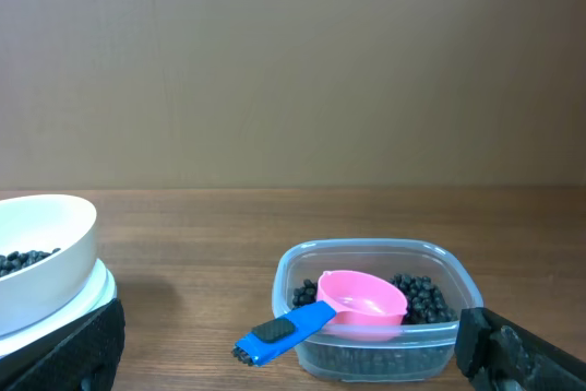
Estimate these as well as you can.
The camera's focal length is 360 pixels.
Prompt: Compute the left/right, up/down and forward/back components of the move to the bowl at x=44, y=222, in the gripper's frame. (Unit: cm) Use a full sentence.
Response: You'd move 28.4 cm to the left, 12.0 cm down and 26.9 cm forward.

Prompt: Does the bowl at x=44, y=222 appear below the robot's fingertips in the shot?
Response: Nope.

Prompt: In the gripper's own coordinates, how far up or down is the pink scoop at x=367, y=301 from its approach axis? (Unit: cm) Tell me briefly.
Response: Shift 15.2 cm down.

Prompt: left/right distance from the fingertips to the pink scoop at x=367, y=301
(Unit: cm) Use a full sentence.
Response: Compared with the fingertips, the pink scoop at x=367, y=301 sits off to the side by 6.3 cm to the right.

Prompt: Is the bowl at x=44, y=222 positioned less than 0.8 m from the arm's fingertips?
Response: yep

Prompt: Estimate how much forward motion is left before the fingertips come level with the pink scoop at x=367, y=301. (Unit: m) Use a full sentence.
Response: Along the tool axis, the pink scoop at x=367, y=301 sits beyond the tool tip by 0.180 m.

